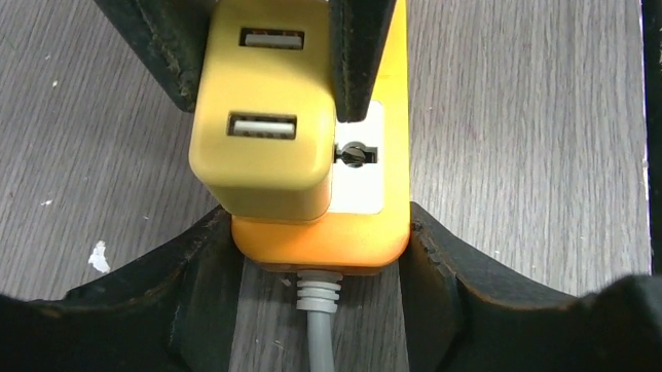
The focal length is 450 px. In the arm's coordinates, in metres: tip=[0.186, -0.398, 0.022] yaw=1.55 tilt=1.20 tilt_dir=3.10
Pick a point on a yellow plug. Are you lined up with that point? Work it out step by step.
Yellow plug: at (264, 116)
Where the gripper would land if lowered vertically: (319, 211)
Offset right in the picture ≈ -0.011 m
Offset up in the picture ≈ 0.003 m
Picture right, in the arm's axes = (cos(yaw), sin(yaw)) = (cos(1.55), sin(1.55)) = (0.021, 1.000)
Picture up, in the arm's axes = (-sin(yaw), cos(yaw)) = (-1.000, 0.021)
Move = offset right × picture right + offset up × picture up = -0.011 × (0.021, 1.000) + 0.003 × (-1.000, 0.021) = (-0.003, -0.011) m
New position = tip + move = (0.186, -0.398) + (-0.003, -0.011) = (0.183, -0.409) m
Distance to move = √((-0.003)² + (-0.011)²) = 0.011 m
Lined up (within 0.02 m)? 0.011 < 0.02, so yes
